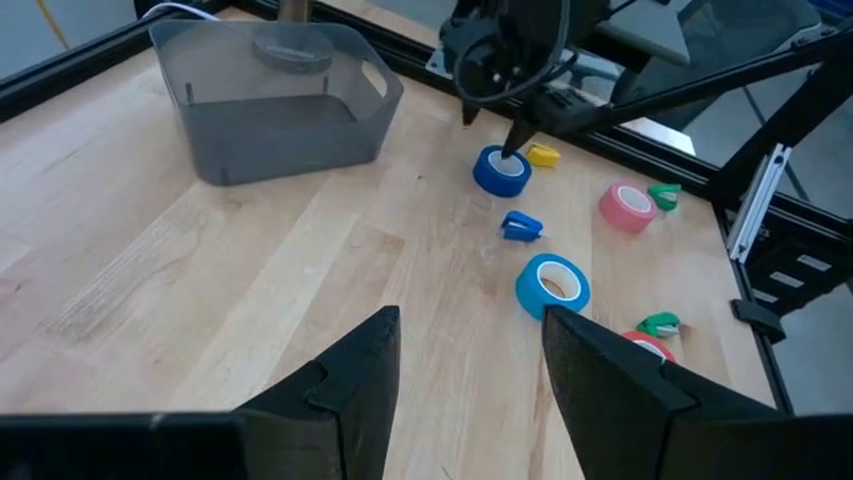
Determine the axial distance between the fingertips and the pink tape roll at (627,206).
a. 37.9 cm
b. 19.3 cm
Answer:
a
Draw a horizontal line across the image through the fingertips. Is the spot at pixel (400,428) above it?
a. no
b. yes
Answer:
a
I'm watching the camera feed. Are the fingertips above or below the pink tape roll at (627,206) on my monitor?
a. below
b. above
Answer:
a
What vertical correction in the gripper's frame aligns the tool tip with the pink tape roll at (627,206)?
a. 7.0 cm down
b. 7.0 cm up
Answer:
a
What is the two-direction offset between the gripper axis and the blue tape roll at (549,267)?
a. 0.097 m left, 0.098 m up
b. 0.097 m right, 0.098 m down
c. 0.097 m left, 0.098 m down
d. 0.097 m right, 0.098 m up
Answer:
b
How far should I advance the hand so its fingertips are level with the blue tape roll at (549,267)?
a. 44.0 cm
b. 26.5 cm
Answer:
b
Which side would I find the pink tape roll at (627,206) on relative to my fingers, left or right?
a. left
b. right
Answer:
b
